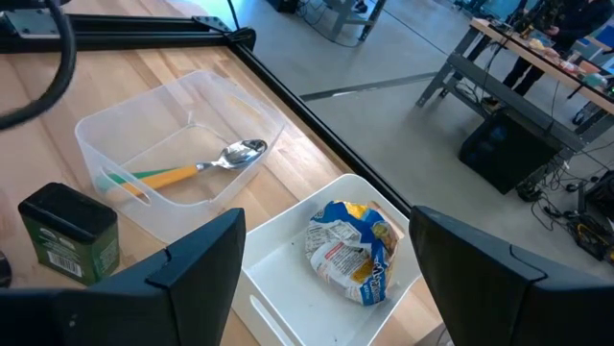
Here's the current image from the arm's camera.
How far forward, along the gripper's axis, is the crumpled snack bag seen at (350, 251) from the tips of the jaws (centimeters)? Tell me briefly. 16.8 centimeters from the fingertips.
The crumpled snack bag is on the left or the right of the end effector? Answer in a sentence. The answer is right.
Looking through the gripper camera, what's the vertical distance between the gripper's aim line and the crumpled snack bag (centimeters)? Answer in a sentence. Shift 12.8 centimeters down to line up.
